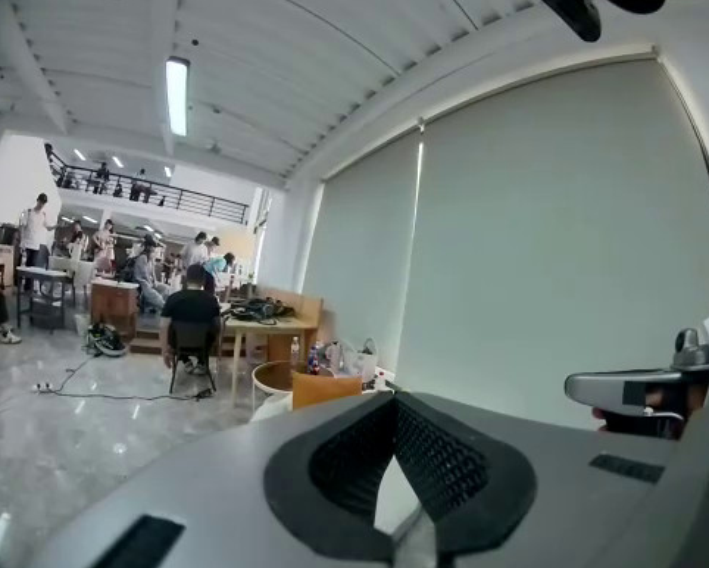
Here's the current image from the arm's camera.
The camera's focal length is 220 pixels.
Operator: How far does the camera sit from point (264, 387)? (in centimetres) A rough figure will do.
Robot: 133 cm
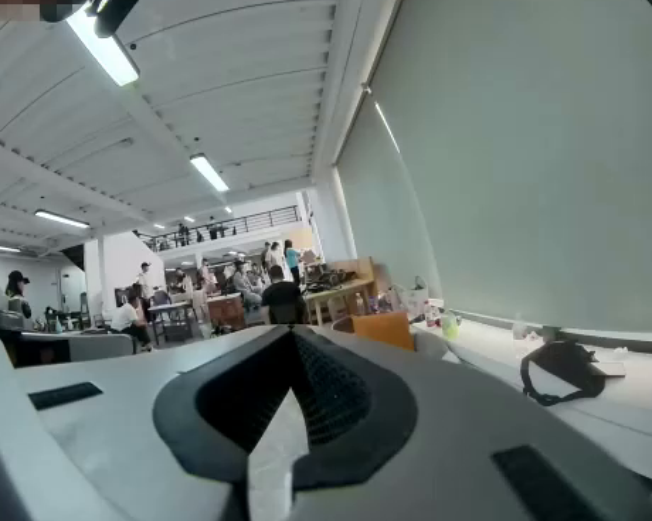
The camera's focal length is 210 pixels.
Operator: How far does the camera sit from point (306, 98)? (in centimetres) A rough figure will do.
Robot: 198 cm
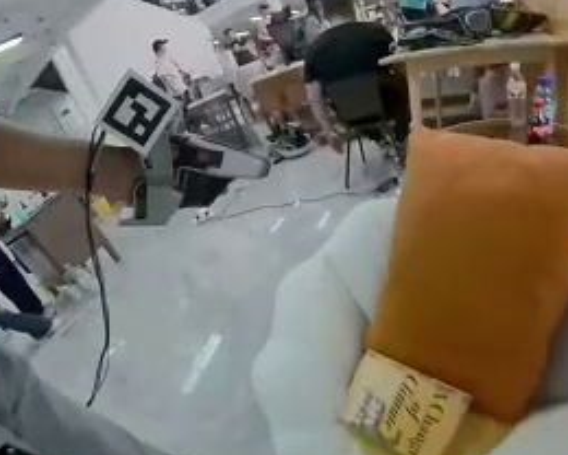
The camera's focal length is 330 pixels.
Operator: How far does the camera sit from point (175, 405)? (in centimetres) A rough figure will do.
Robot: 120 cm
